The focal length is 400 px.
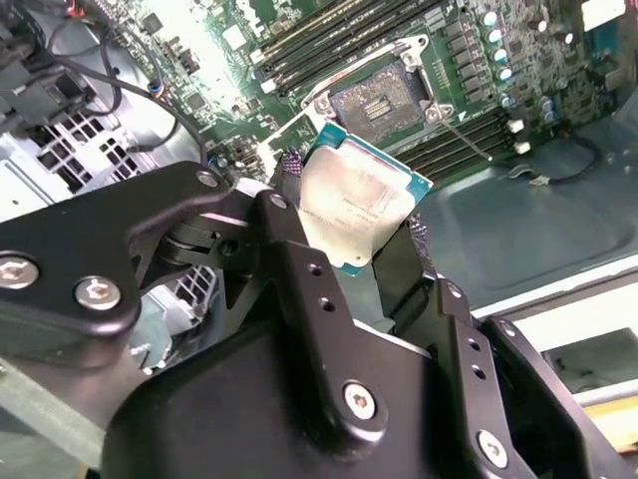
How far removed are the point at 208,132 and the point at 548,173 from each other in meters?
0.266

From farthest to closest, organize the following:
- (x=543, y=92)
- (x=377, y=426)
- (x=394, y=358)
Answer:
(x=543, y=92), (x=394, y=358), (x=377, y=426)

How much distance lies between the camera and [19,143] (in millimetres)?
249

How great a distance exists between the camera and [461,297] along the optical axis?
0.120 m

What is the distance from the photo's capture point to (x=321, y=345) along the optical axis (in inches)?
2.67

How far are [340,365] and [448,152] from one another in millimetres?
291

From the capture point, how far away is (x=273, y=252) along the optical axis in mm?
91

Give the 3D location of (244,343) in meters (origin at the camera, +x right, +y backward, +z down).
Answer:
(-0.013, -0.070, 0.019)

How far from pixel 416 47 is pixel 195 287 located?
265mm

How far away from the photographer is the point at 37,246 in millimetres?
63

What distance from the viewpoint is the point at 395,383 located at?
0.079m

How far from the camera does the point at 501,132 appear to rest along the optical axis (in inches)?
12.25

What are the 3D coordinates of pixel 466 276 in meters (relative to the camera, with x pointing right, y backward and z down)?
(0.098, -0.259, 0.026)

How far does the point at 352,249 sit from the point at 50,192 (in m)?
0.226

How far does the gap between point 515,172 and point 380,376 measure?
0.938 ft

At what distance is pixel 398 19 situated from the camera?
270 mm

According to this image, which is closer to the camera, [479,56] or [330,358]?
[330,358]

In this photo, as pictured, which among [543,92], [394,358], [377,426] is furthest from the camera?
[543,92]

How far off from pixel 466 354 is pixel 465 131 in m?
0.264

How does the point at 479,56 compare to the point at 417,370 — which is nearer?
the point at 417,370

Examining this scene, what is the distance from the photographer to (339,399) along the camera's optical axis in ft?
0.197

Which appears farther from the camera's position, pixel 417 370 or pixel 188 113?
pixel 188 113

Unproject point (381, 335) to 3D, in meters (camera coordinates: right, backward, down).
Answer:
(0.015, -0.091, 0.023)
